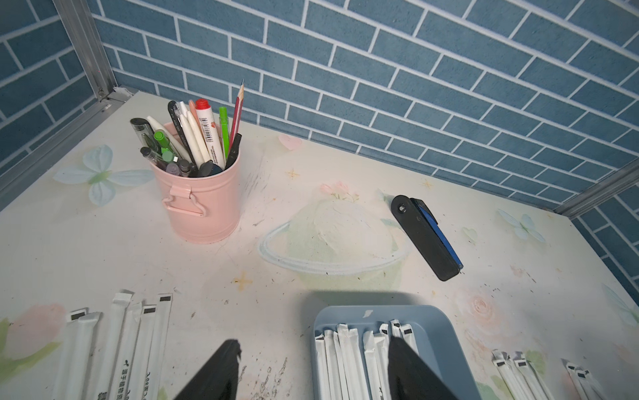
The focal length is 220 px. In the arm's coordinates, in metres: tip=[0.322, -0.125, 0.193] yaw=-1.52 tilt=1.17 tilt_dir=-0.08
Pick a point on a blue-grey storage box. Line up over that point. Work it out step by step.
Blue-grey storage box: at (436, 338)
Where the gripper would land: (260, 382)
Gap right in the picture ≈ 0.226 m
Gap up in the picture ≈ 0.048 m
Picture right, in the arm's axes = (cos(yaw), sin(yaw)) = (cos(-1.52), sin(-1.52)) = (0.051, -0.999)
Picture up, in the arm's axes = (-sin(yaw), cos(yaw)) = (0.999, 0.051)
Move = gap right × picture right + gap up × picture up = 0.226 × (0.051, -0.999) + 0.048 × (0.999, 0.051) = (0.059, -0.223) m
Goal = tip + move = (0.322, -0.125) + (0.059, -0.223) = (0.381, -0.348) m
Length of the move = √(0.059² + (-0.223)²) = 0.231 m
Lined up before moving (within 0.02 m)? 0.231 ≥ 0.02, so no
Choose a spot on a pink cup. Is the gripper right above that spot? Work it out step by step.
Pink cup: at (200, 202)
Where the gripper would land: (260, 382)
Gap right in the picture ≈ -0.094 m
Gap up in the picture ≈ 0.144 m
Picture right, in the arm's axes = (cos(yaw), sin(yaw)) = (cos(-1.52), sin(-1.52)) = (0.051, -0.999)
Picture up, in the arm's axes = (-sin(yaw), cos(yaw)) = (0.999, 0.051)
Move = gap right × picture right + gap up × picture up = -0.094 × (0.051, -0.999) + 0.144 × (0.999, 0.051) = (0.139, 0.101) m
Goal = tip + move = (0.322, -0.125) + (0.139, 0.101) = (0.461, -0.024) m
Length of the move = √(0.139² + 0.101²) = 0.172 m
Lined up (within 0.02 m)? 0.172 ≥ 0.02, so no
